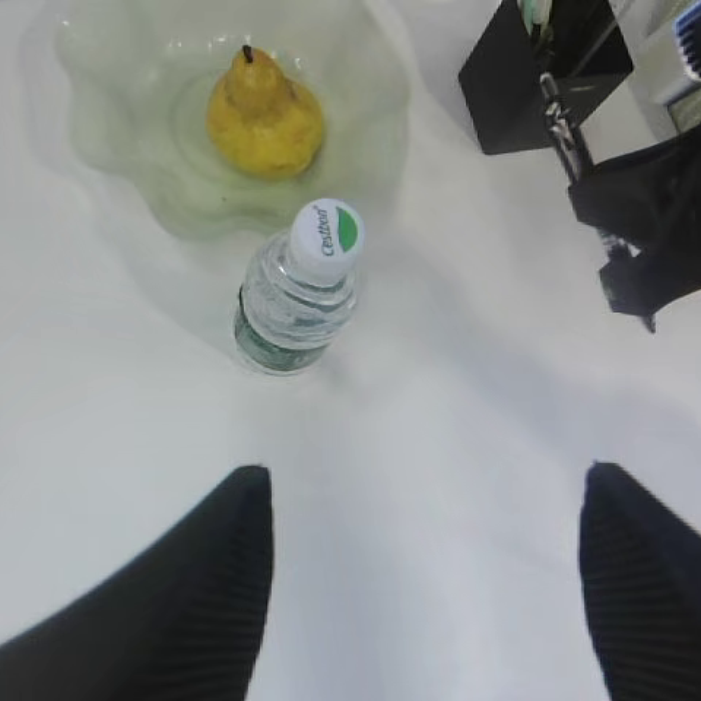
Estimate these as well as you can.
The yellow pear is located 37 centimetres from the end effector's fingertips.
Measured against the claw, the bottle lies left.
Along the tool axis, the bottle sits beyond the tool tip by 22 centimetres.
